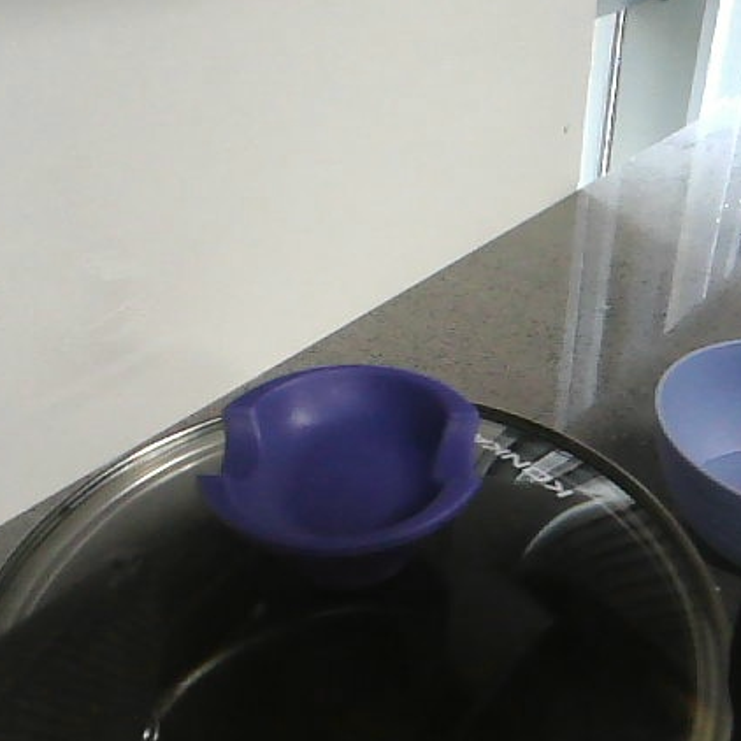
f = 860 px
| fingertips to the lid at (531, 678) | 0.016 m to the right, 0.049 m down and 0.047 m forward. |
